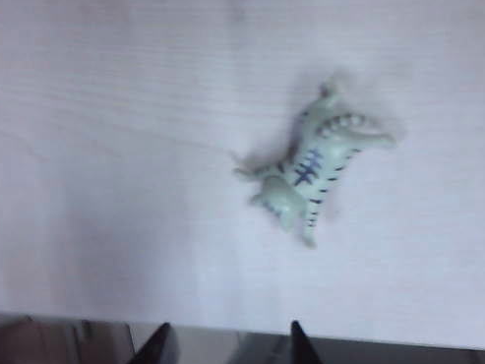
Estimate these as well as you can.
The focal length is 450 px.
Is the striped zebra at <310, 170> right of the gripper or left of it?
right
How far ahead, along the approach direction, is the striped zebra at <310, 170> from the gripper fingers? I need it in mm. Digits only.
73
